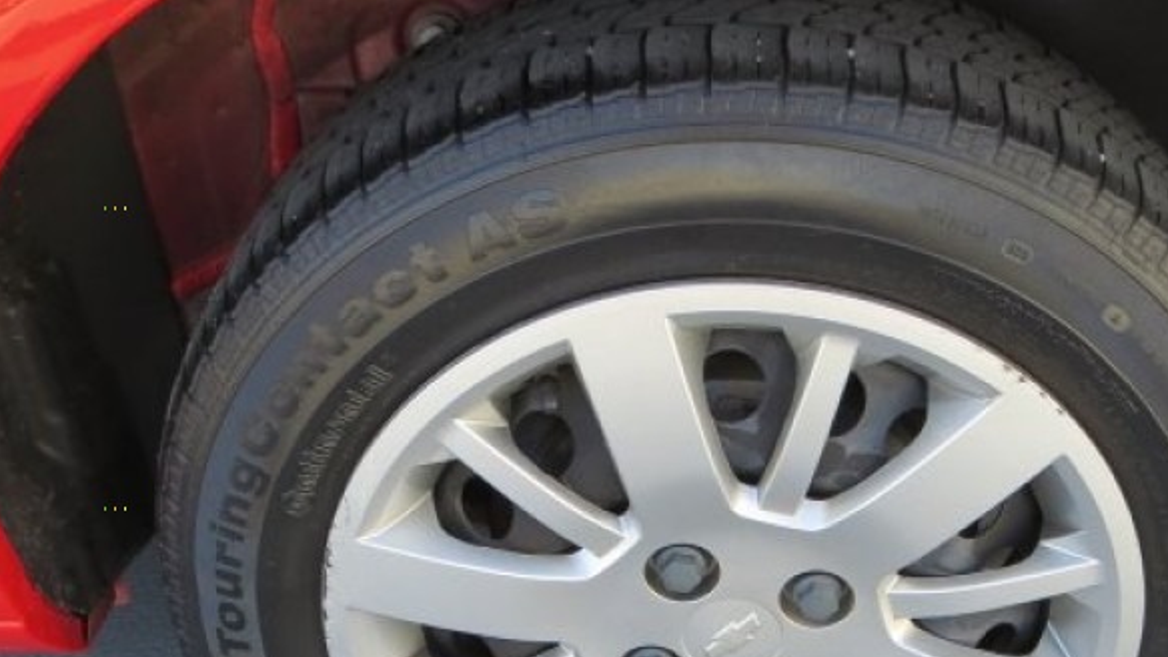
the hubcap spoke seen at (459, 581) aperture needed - 4 cm
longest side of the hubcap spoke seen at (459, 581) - 14 cm
